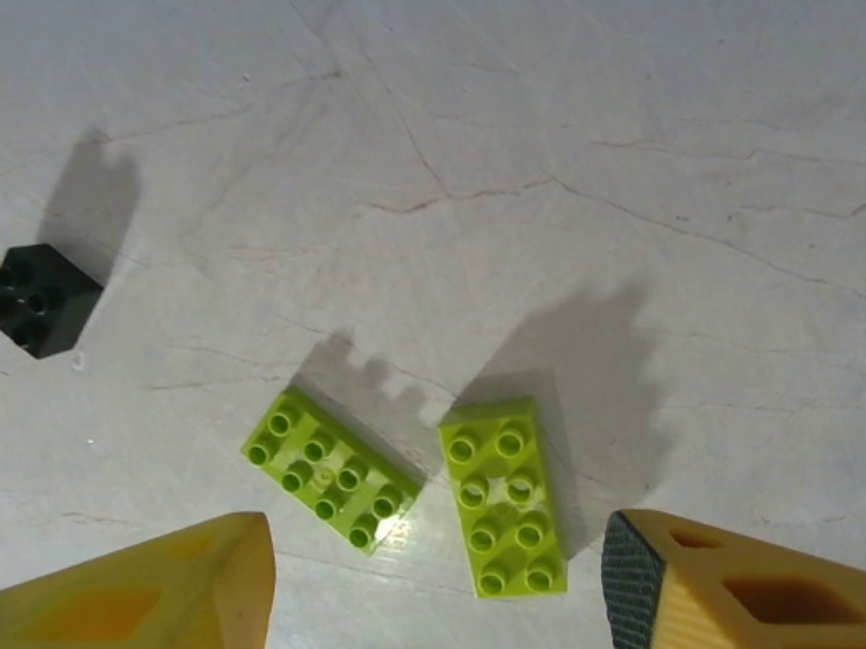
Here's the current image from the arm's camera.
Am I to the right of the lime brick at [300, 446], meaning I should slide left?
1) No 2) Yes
2
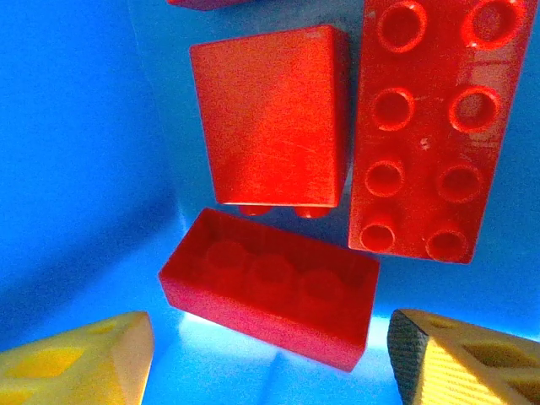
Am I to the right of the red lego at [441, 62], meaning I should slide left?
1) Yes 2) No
2
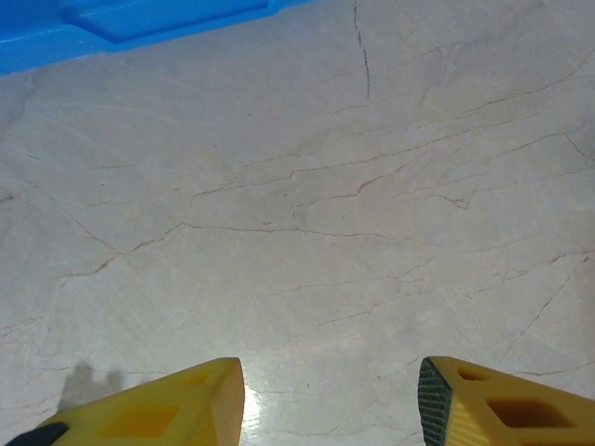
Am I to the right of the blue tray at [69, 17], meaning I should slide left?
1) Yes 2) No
1
